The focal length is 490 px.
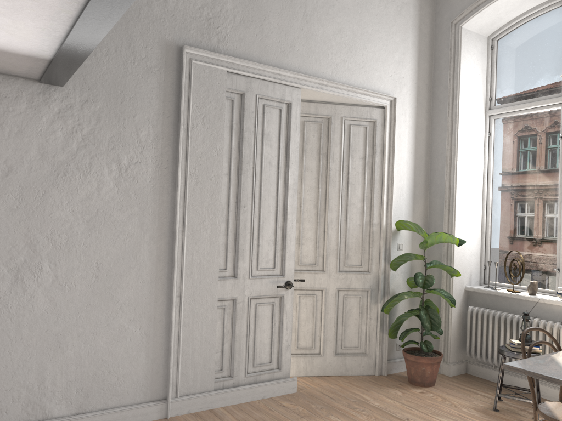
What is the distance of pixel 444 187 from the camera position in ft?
17.4

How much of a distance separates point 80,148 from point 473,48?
4221mm

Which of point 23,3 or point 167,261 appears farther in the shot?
point 167,261

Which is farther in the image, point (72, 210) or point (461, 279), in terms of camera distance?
point (461, 279)

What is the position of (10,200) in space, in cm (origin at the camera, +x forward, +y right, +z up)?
(322, -179, 9)

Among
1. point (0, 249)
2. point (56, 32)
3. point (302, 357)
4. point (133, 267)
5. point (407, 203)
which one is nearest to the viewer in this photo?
point (56, 32)

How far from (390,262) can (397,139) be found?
1314 millimetres

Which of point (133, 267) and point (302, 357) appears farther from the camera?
point (302, 357)

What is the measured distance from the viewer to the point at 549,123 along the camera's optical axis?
16.1 ft

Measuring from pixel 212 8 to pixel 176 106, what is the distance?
895 millimetres

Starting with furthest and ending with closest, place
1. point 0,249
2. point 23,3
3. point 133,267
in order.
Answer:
point 133,267 > point 0,249 > point 23,3

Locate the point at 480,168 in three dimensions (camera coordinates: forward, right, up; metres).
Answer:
(5.41, 2.22, 0.52)

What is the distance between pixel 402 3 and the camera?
5232 millimetres

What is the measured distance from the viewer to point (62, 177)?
340 centimetres

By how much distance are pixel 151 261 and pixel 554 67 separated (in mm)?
4316

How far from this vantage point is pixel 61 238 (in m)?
3.40

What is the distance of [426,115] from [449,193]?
93cm

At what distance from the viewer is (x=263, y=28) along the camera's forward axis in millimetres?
4281

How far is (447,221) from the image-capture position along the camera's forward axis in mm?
5240

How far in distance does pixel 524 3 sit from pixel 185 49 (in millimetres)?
3526

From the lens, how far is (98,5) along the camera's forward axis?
2046 mm

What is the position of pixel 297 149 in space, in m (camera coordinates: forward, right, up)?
(4.52, 0.15, 0.61)

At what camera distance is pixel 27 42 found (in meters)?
2.57
